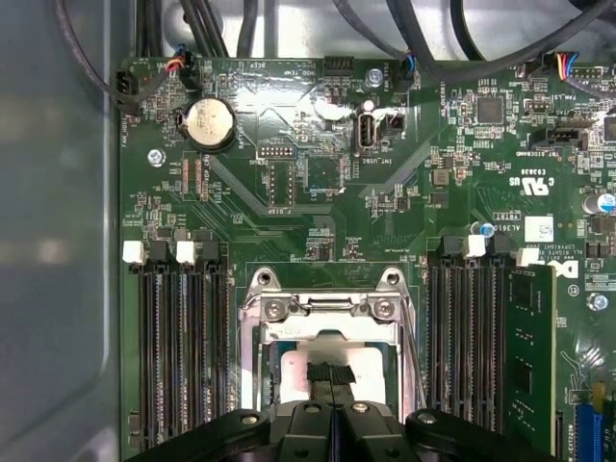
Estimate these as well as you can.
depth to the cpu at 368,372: 161 millimetres
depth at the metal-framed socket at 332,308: 163 millimetres
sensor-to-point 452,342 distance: 167 millimetres
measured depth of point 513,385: 159 millimetres
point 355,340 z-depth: 162 millimetres
